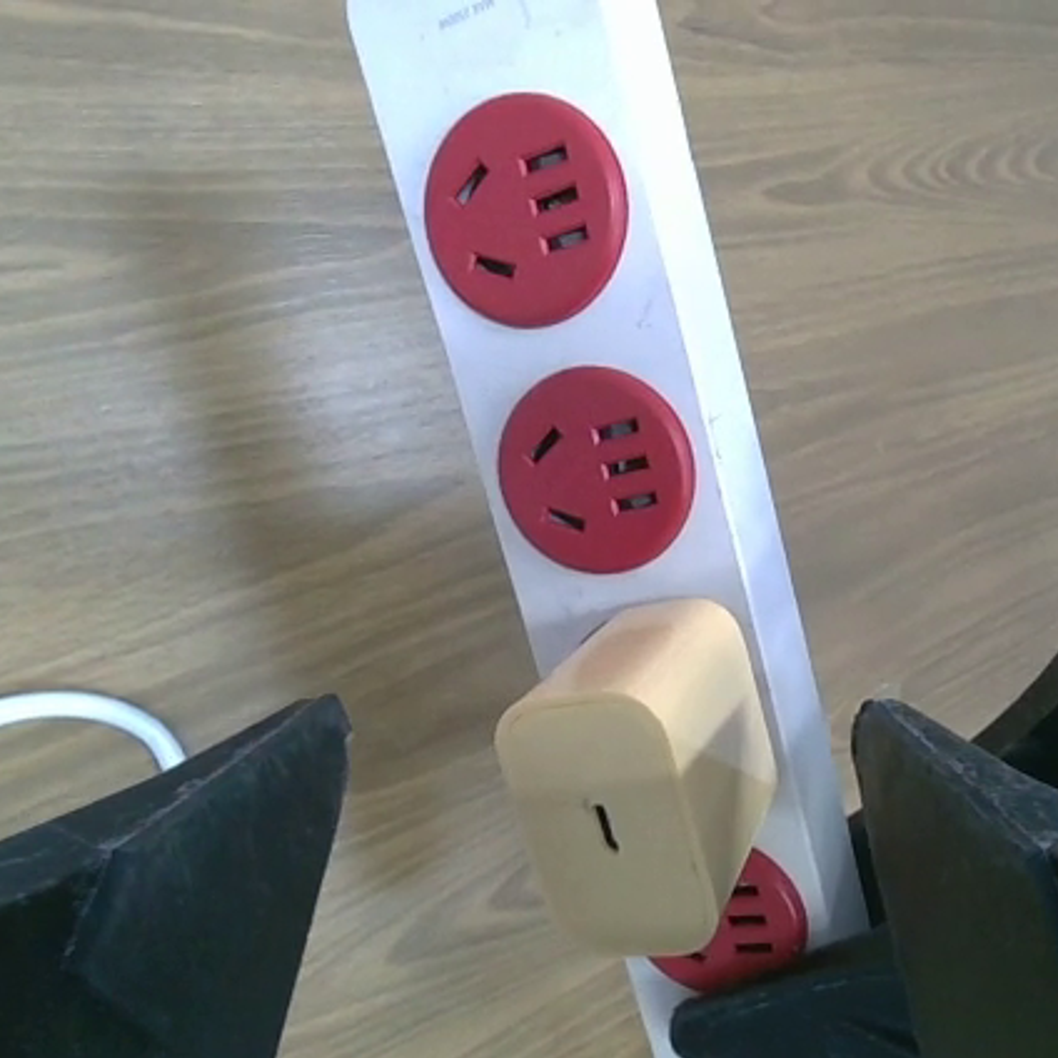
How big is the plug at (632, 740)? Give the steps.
True size ≈ 5.2 cm
Endpoints: (604, 625), (685, 952)
Size in the image = √((685 - 604)² + (952 - 625)²) = 337 px
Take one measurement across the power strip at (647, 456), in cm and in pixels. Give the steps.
True size ≈ 4.8 cm
Endpoints: (491, 496), (755, 430)
Size in the image = √((755 - 491)² + (496 - 430)²) = 272 px
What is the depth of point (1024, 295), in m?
0.458
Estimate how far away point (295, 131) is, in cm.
26.5
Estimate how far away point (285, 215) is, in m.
0.266
